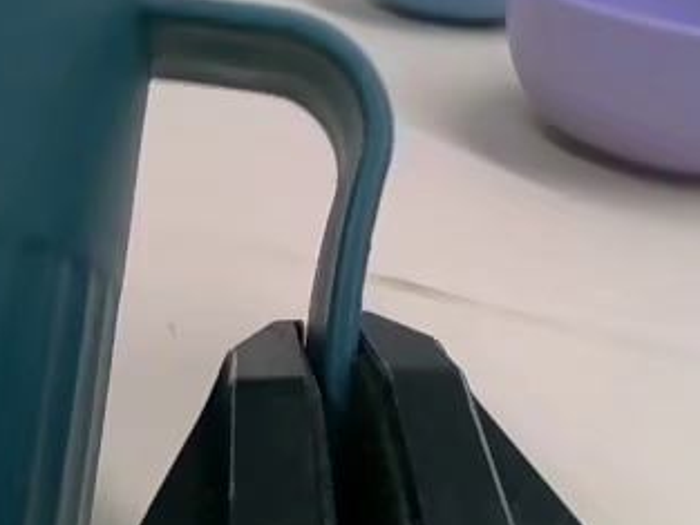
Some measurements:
Depth comparison between pixel <638, 168> and pixel <392, 447>: which is farther? Reply in plain English.
=> It's pixel <638, 168>.
Depth of pixel <244, 72> from the viewer? Reply in plain English.
=> Estimated at 9.0 cm.
What is the distance between the camera and pixel <490, 155>? Reply in plain English.
=> That's 31.3 cm.
Would you say pixel <45, 447> sits under 10 cm away from the camera?
=> Yep
What's the length of the vector from pixel <334, 333> to pixel <244, 72>? Reply in plain English.
=> 2.9 cm
Please report the distance between the lens and pixel <334, 333>. Reply in plain English.
=> That's 8.1 cm.
Straight-line distance, pixel <45, 447> to pixel <490, 155>? Reply in plain English.
=> approx 25.7 cm
